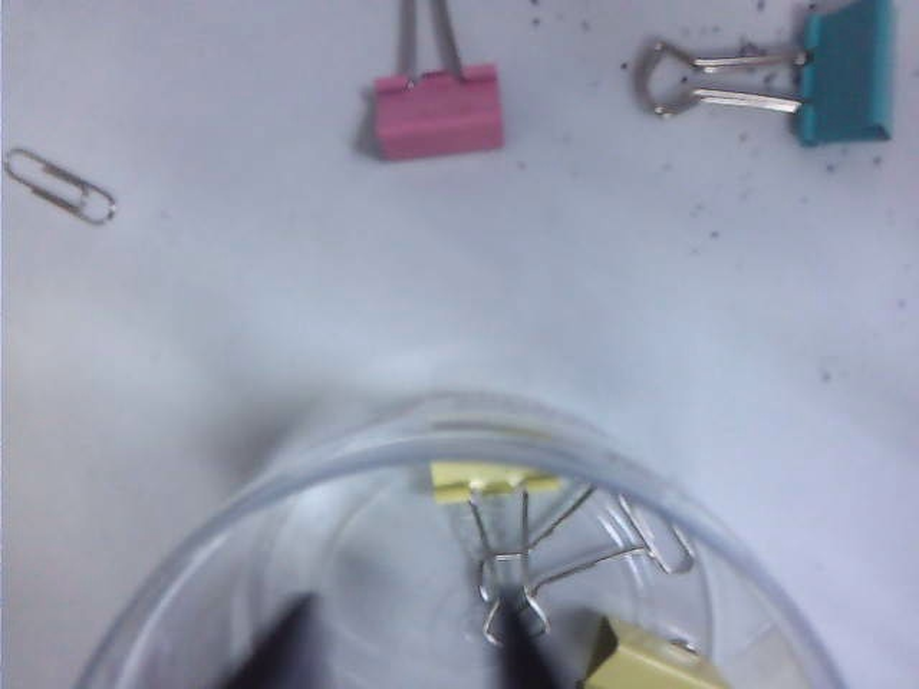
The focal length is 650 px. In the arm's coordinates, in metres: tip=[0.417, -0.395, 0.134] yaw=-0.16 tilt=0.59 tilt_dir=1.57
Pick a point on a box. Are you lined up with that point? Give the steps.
Box: at (361, 475)
Going straight down, the gripper lands at: (448, 542)
Error right in the picture ≈ -0.019 m
Error up in the picture ≈ 0.013 m
Picture right, in the arm's axes = (cos(yaw), sin(yaw)) = (cos(-0.16), sin(-0.16)) = (0.987, -0.159)
Picture up, in the arm's axes = (-sin(yaw), cos(yaw)) = (0.159, 0.987)
Move = error right × picture right + error up × picture up = -0.019 × (0.987, -0.159) + 0.013 × (0.159, 0.987) = (-0.017, 0.016) m
Goal = tip + move = (0.417, -0.395) + (-0.017, 0.016) = (0.400, -0.379) m
Distance to move = √((-0.017)² + 0.016²) = 0.023 m
Lined up (within 0.02 m)? 0.023 ≥ 0.02, so no
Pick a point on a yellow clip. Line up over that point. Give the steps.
Yellow clip: at (493, 484)
Going straight down, the gripper lands at: (448, 542)
Error right in the picture ≈ 0.009 m
Error up in the picture ≈ 0.014 m
Picture right, in the arm's axes = (cos(yaw), sin(yaw)) = (cos(-0.16), sin(-0.16)) = (0.987, -0.159)
Picture up, in the arm's axes = (-sin(yaw), cos(yaw)) = (0.159, 0.987)
Move = error right × picture right + error up × picture up = 0.009 × (0.987, -0.159) + 0.014 × (0.159, 0.987) = (0.011, 0.012) m
Goal = tip + move = (0.417, -0.395) + (0.011, 0.012) = (0.428, -0.383) m
Distance to move = √(0.011² + 0.012²) = 0.016 m
Lined up before moving (within 0.02 m)? 0.016 < 0.02, so yes
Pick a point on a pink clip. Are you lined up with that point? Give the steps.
Pink clip: at (437, 116)
Going straight down, the gripper lands at: (448, 542)
Error right in the picture ≈ -0.003 m
Error up in the picture ≈ 0.086 m
Picture right, in the arm's axes = (cos(yaw), sin(yaw)) = (cos(-0.16), sin(-0.16)) = (0.987, -0.159)
Picture up, in the arm's axes = (-sin(yaw), cos(yaw)) = (0.159, 0.987)
Move = error right × picture right + error up × picture up = -0.003 × (0.987, -0.159) + 0.086 × (0.159, 0.987) = (0.011, 0.085) m
Goal = tip + move = (0.417, -0.395) + (0.011, 0.085) = (0.428, -0.310) m
Distance to move = √(0.011² + 0.085²) = 0.086 m
Lined up (within 0.02 m)? 0.086 ≥ 0.02, so no
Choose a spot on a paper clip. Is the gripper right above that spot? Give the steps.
Paper clip: at (61, 187)
Going straight down, the gripper lands at: (448, 542)
Error right in the picture ≈ -0.087 m
Error up in the picture ≈ 0.074 m
Picture right, in the arm's axes = (cos(yaw), sin(yaw)) = (cos(-0.16), sin(-0.16)) = (0.987, -0.159)
Picture up, in the arm's axes = (-sin(yaw), cos(yaw)) = (0.159, 0.987)
Move = error right × picture right + error up × picture up = -0.087 × (0.987, -0.159) + 0.074 × (0.159, 0.987) = (-0.074, 0.087) m
Goal = tip + move = (0.417, -0.395) + (-0.074, 0.087) = (0.343, -0.308) m
Distance to move = √((-0.074)² + 0.087²) = 0.114 m
Lined up (within 0.02 m)? 0.114 ≥ 0.02, so no
